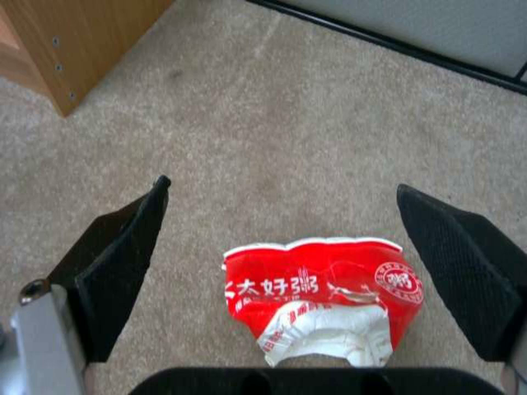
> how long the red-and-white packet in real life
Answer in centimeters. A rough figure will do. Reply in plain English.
Maybe 14 centimeters.
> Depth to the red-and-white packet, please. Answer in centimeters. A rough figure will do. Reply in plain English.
The depth is 19 centimeters.
